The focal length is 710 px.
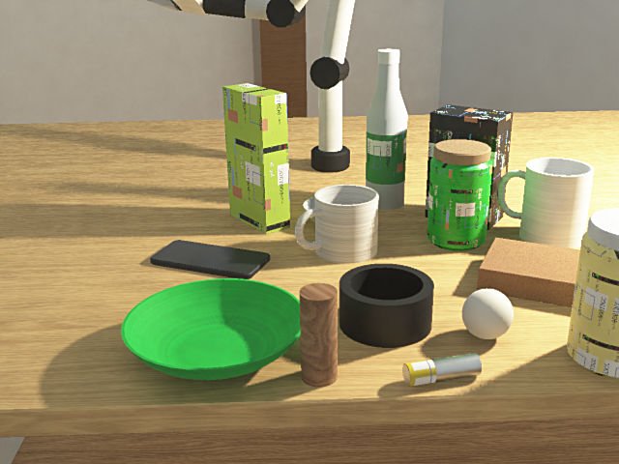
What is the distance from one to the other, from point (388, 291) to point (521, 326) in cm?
14.5

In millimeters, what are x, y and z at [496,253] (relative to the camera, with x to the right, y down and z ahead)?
(223, 26, 848)

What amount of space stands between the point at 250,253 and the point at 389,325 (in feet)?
0.88

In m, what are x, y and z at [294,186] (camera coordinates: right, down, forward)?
(-0.025, -0.076, 1.183)

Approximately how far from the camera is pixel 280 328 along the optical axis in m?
0.72

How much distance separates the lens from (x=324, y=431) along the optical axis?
184.9cm

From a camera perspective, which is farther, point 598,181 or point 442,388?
point 598,181

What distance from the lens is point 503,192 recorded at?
97.5 centimetres

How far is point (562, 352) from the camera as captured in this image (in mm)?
699

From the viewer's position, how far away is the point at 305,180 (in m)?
1.21

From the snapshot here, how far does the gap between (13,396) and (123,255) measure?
12.25 inches

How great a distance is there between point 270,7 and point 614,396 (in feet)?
2.85

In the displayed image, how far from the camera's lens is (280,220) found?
39.31 inches

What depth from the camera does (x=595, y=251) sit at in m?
0.63

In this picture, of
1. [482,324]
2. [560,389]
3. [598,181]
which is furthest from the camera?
[598,181]

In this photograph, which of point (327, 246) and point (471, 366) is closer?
point (471, 366)

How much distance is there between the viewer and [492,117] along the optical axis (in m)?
0.95
